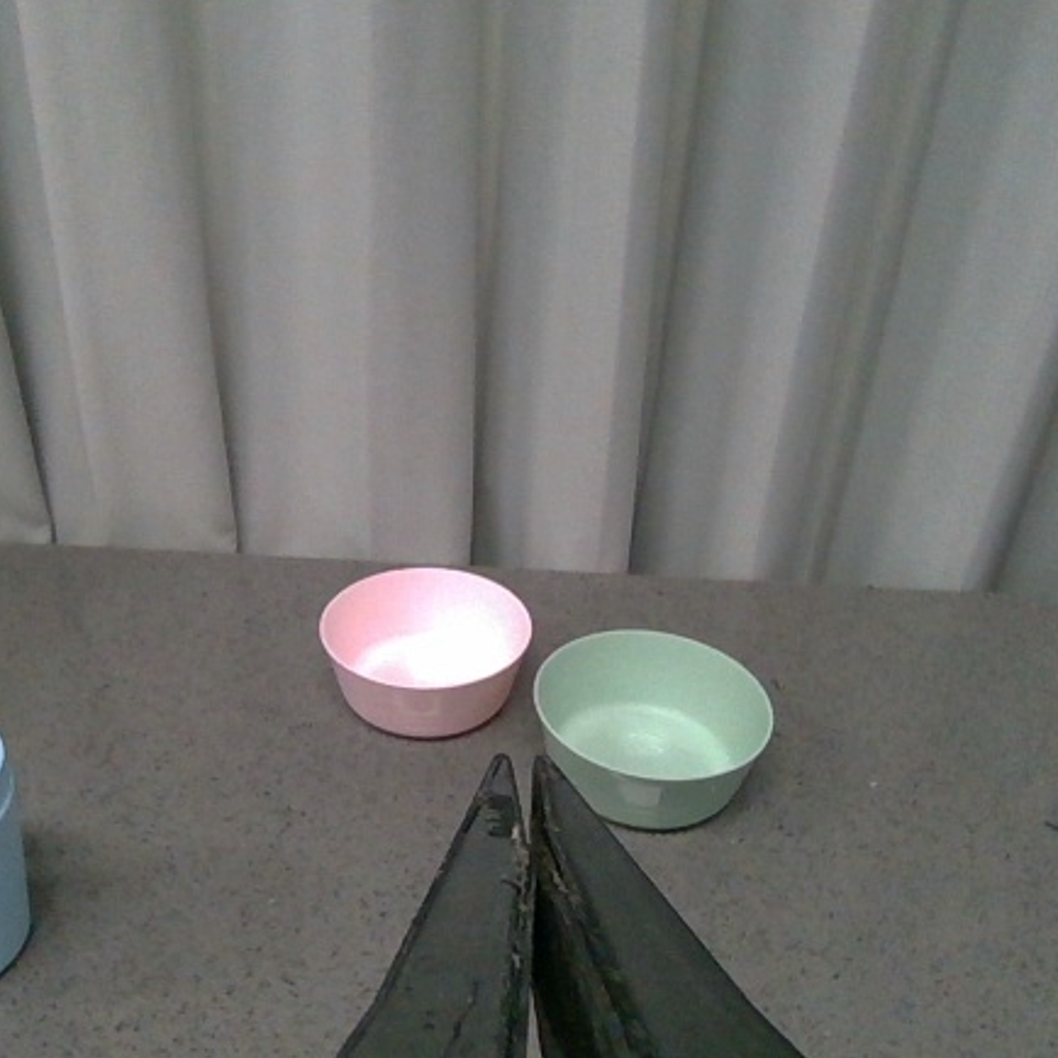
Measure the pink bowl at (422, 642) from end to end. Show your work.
True span ~ 11.1 cm
Opposite edges: (327, 653), (520, 653)
Span in the image = 520 - 327 = 193 px
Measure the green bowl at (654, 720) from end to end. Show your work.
True span ~ 11.5 cm
Opposite edges: (544, 728), (771, 728)
Span in the image = 771 - 544 = 227 px
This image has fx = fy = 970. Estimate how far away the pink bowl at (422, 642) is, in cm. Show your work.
Depth = focal length * true span / span in the image = 970 * 11.1 / 193 = 55.8 cm
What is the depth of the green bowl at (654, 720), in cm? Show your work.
Depth = focal length * true span / span in the image = 970 * 11.5 / 227 = 49.1 cm
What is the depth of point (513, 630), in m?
0.564
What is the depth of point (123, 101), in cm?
54.0
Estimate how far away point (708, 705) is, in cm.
52.2
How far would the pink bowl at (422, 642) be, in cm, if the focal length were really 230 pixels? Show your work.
Depth = focal length * true span / span in the image = 230 * 11.1 / 193 = 13.2 cm
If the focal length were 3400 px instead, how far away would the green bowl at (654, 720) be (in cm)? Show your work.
Depth = focal length * true span / span in the image = 3400 * 11.5 / 227 = 172.2 cm
